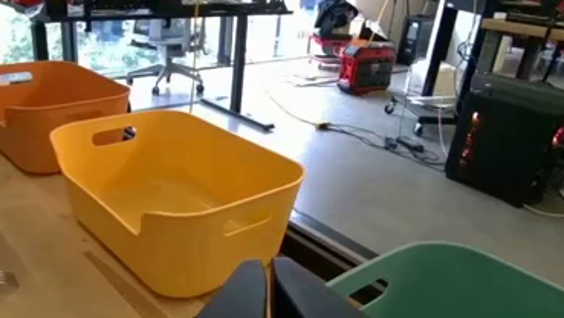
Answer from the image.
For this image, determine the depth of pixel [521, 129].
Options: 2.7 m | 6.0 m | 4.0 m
2.7 m
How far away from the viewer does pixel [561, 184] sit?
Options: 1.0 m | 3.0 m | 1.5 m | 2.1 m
3.0 m
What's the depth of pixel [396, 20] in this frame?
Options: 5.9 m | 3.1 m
5.9 m
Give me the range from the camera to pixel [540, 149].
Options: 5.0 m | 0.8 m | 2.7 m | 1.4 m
2.7 m
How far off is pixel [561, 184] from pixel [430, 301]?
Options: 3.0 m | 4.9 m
3.0 m
